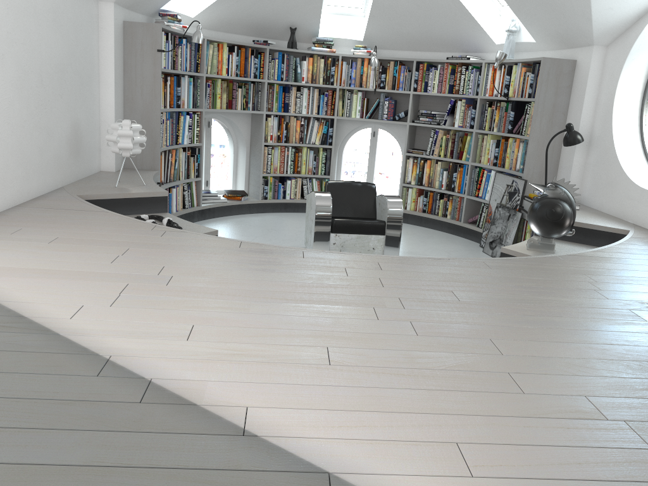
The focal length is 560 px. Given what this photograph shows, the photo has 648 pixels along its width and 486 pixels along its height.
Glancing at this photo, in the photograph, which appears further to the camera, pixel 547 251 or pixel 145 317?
pixel 547 251

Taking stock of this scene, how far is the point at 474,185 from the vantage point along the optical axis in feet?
21.6

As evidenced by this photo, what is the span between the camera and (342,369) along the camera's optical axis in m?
1.76

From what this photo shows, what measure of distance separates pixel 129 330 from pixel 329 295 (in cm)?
85

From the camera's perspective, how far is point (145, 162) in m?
5.45

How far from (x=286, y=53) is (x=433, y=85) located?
1907 millimetres

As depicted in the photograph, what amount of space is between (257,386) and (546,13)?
16.3 ft

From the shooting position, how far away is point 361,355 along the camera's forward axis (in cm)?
187

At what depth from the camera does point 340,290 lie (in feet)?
8.15

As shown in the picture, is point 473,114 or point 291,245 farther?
point 473,114

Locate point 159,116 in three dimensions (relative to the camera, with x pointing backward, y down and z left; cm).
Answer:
(-536, -104, 157)

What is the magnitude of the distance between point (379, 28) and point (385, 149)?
25.3m

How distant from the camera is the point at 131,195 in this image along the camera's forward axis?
428 cm

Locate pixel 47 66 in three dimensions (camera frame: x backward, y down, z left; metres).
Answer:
(-3.91, -1.12, 1.93)

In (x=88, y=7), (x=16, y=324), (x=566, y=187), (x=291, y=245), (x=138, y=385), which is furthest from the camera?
(x=291, y=245)

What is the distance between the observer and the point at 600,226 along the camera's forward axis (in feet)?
14.6

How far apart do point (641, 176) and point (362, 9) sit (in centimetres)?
392

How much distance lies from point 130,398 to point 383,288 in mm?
1318

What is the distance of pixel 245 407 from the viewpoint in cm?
151

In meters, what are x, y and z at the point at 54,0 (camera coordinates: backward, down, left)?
(-3.95, -1.59, 1.90)

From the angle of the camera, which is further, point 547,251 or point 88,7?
point 88,7

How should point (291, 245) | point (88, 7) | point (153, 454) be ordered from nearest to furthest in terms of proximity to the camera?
1. point (153, 454)
2. point (88, 7)
3. point (291, 245)

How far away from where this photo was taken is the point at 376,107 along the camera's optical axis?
23.8 feet
